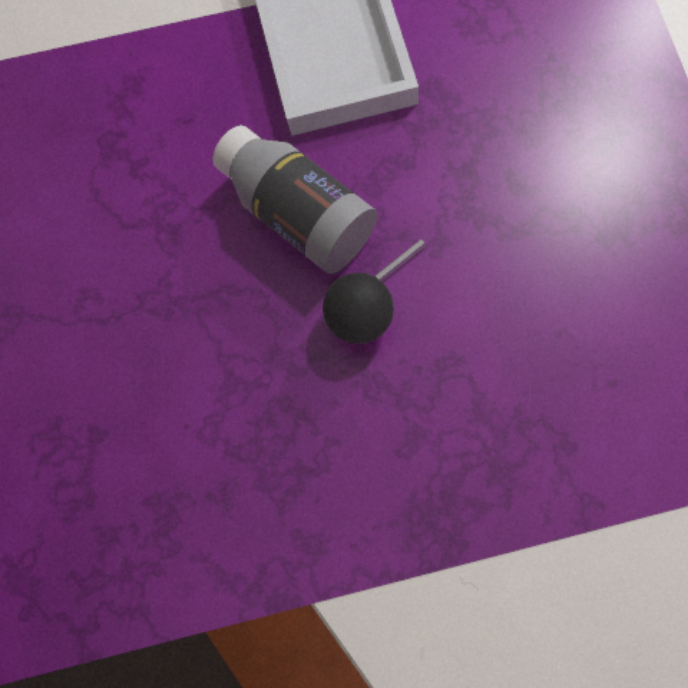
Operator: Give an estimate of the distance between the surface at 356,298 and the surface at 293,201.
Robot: 65 millimetres
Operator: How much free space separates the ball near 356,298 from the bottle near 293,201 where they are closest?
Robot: 9 millimetres
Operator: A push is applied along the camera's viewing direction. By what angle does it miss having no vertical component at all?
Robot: 75°
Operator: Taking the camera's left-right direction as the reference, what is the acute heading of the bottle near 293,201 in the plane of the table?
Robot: 41°
